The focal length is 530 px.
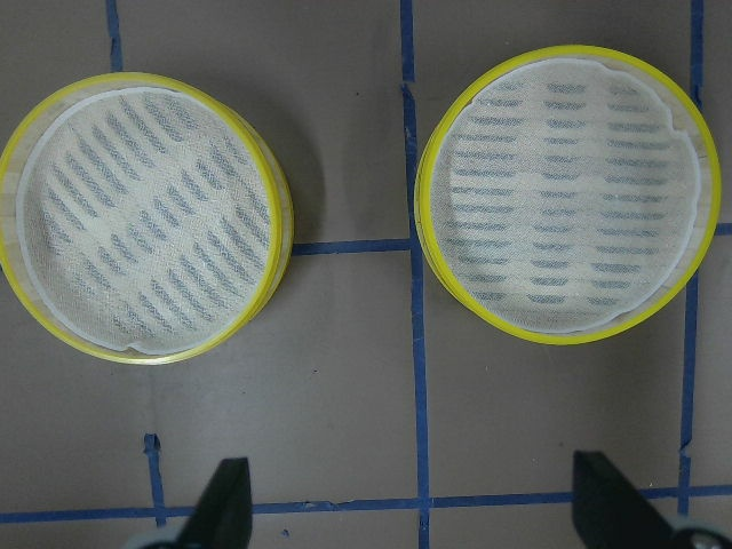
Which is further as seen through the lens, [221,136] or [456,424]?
[456,424]

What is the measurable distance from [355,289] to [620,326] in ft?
0.71

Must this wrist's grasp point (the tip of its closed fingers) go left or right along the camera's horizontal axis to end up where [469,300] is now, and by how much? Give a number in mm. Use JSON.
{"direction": "right", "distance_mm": 66}

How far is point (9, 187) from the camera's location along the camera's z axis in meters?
0.40

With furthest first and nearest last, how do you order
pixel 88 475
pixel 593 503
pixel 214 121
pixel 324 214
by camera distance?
pixel 88 475 > pixel 324 214 > pixel 214 121 > pixel 593 503

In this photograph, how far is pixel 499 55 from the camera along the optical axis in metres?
0.44

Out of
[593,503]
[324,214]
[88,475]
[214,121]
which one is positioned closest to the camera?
[593,503]

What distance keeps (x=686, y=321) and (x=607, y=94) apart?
0.697ft

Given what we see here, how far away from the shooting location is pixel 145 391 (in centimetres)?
47.9

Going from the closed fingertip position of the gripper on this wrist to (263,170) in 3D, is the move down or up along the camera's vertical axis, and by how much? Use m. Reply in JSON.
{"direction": "up", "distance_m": 0.133}

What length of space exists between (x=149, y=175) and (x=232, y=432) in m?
0.24

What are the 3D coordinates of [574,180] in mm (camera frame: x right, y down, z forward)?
(166, -76, 429)

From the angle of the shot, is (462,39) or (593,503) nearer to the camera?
(593,503)

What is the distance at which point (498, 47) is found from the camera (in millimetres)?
439

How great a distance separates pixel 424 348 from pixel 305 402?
0.385 feet

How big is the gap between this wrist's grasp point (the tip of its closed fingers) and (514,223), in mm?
311

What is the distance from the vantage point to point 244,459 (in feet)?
1.59

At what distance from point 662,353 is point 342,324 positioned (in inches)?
11.21

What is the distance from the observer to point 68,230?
16.92 inches

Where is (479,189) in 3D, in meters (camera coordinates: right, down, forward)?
(0.090, -0.069, 0.429)

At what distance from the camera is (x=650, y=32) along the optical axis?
436mm

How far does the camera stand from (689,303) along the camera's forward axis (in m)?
0.47

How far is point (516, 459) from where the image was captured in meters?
0.48

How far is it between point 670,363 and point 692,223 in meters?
0.13

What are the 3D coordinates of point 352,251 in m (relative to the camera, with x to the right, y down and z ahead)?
(-0.014, -0.020, 0.461)

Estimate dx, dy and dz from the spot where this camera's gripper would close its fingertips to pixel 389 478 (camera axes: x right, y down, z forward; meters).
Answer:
(0.007, 0.129, 0.327)

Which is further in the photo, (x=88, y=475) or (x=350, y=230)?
(x=88, y=475)
